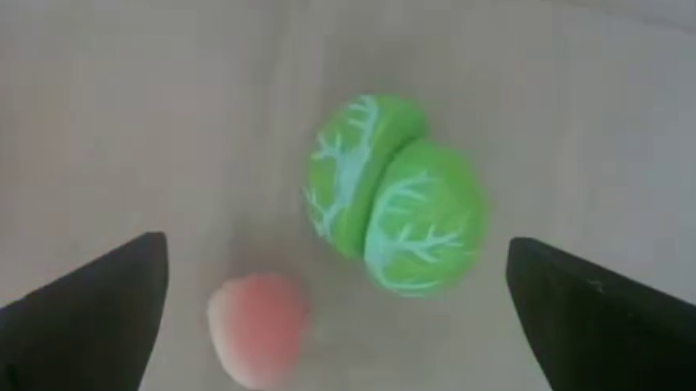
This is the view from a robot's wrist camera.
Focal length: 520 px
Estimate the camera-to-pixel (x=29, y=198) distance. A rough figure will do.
148 millimetres

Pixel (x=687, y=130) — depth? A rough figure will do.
214 millimetres

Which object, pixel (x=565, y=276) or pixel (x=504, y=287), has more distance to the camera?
Pixel (x=504, y=287)

